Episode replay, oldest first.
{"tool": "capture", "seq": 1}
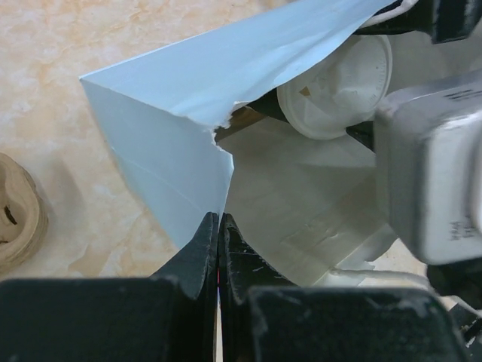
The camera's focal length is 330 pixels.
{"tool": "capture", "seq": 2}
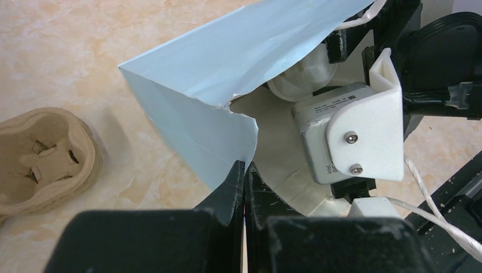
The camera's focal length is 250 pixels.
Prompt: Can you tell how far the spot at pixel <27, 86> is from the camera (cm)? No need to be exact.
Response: 35

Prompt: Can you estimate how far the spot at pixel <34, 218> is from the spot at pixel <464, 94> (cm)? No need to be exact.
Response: 43

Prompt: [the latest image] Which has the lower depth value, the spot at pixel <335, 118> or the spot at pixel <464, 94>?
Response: spot at pixel <335, 118>

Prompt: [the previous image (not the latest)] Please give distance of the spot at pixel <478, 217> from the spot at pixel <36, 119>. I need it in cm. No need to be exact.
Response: 41

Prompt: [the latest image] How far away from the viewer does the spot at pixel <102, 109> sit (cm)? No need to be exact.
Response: 36

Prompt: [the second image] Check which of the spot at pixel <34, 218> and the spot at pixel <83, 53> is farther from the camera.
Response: spot at pixel <83, 53>

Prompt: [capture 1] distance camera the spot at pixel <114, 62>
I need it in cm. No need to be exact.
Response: 41

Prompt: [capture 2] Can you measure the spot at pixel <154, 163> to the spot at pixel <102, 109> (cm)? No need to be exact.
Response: 11

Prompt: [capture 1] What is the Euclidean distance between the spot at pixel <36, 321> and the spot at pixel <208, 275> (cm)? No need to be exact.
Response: 6

